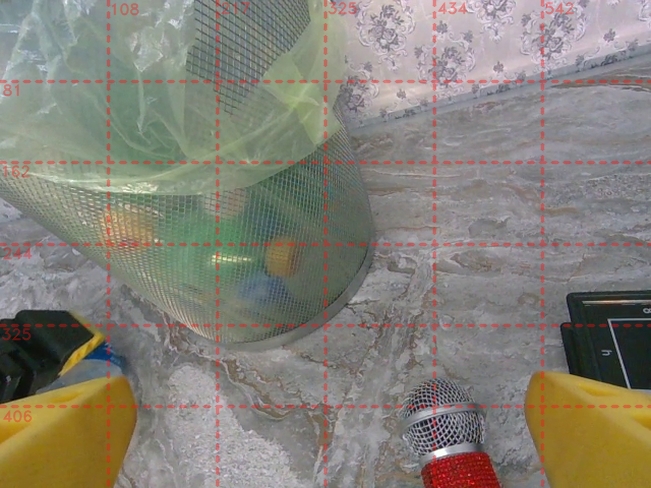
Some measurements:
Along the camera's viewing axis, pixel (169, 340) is 0.385 metres out.
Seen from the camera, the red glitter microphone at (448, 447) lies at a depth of 0.212 metres.
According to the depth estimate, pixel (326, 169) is 0.262 metres from the camera.
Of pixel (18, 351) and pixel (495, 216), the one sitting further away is pixel (495, 216).
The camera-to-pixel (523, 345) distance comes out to 0.273 metres.
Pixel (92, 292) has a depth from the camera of 0.475 metres.
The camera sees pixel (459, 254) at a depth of 0.337 metres.
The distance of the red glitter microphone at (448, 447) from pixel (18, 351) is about 0.295 metres.
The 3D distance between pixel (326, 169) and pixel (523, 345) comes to 0.182 metres.
